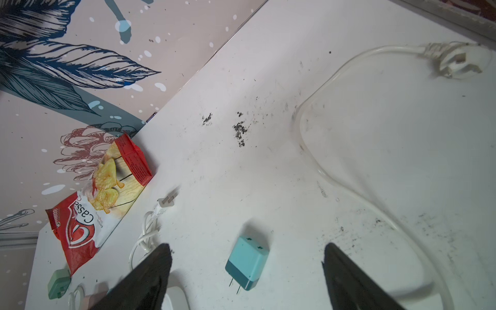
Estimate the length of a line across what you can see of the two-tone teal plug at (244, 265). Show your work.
Actual span ~ 4.3 cm
Edge pixels: (228, 258), (260, 273)
Span in the image = sqrt((260 - 228)**2 + (273 - 258)**2) = 35 px
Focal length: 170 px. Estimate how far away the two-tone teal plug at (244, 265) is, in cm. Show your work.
Depth = focal length * actual span / span in the image = 170 * 4.3 / 35 = 20.9 cm
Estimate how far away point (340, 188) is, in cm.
20.9
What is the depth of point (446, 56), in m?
0.18
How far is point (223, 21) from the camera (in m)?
0.40
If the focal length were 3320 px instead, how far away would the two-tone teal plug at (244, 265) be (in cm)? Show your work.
Depth = focal length * actual span / span in the image = 3320 * 4.3 / 35 = 407.9 cm
